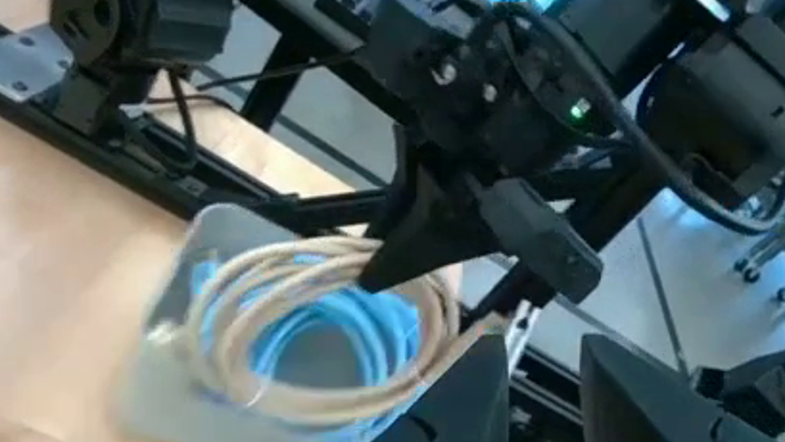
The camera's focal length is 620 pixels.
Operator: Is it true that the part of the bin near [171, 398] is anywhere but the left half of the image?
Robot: no
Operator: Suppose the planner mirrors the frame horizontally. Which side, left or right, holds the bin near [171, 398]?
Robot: right
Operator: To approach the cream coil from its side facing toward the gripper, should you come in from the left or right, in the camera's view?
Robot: right
